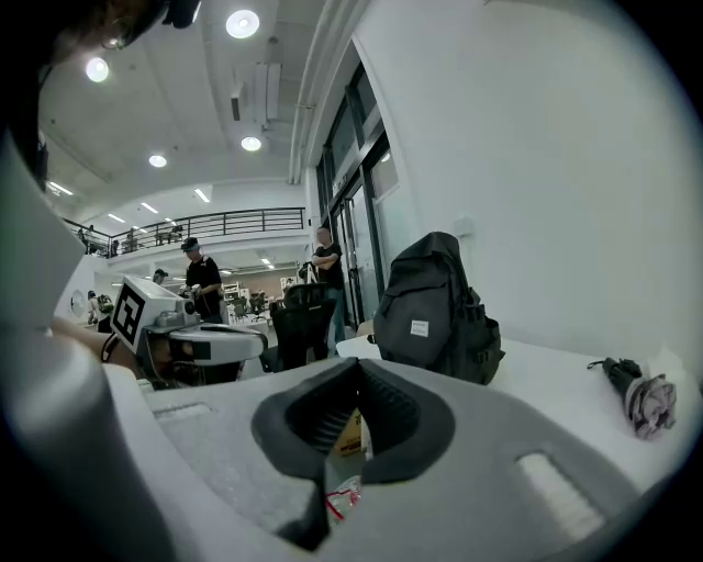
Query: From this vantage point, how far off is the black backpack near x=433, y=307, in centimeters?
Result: 31.6 cm
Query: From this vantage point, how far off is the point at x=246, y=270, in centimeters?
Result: 680.8 cm
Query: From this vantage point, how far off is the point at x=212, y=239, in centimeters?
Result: 436.2 cm
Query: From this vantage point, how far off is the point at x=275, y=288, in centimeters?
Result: 718.7 cm
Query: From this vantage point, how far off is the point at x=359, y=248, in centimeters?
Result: 263.1 cm
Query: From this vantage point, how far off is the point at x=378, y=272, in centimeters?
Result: 207.9 cm
